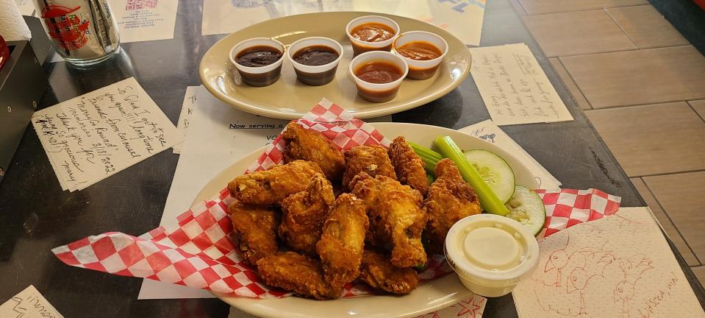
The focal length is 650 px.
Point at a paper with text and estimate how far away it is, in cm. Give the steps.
Position in the image: (102, 133)
Opposite edges: (45, 148), (168, 118)
Apparent size = √((168 − 45)² + (148 − 118)²) = 127 px
Real size ≈ 13.4 cm
Distance from the camera = focal length × real size / apparent size = 650 × 13.4 / 127 = 68.6 cm
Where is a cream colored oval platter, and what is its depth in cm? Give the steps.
Position in the image: (340, 87)
Opposite edges: (199, 71), (468, 67)
Apparent size = √((468 − 199)² + (71 − 67)²) = 269 px
Real size ≈ 30.3 cm
Distance from the camera = focal length × real size / apparent size = 650 × 30.3 / 269 = 73.2 cm
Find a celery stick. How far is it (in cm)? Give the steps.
Position in the image: (471, 176)
Opposite edges: (439, 136), (503, 215)
Apparent size = √((503 − 439)² + (215 − 136)²) = 102 px
Real size ≈ 8.8 cm
Distance from the camera = focal length × real size / apparent size = 650 × 8.8 / 102 = 56.1 cm
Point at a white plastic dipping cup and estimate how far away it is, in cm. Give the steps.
Position in the image: (491, 253)
Opposite edges: (445, 243), (536, 263)
Apparent size = √((536 − 445)² + (263 − 243)²) = 93 px
Real size ≈ 6.8 cm
Distance from the camera = focal length × real size / apparent size = 650 × 6.8 / 93 = 47.5 cm
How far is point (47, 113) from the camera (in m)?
0.705
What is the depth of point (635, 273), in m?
0.544
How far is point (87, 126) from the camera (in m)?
0.692
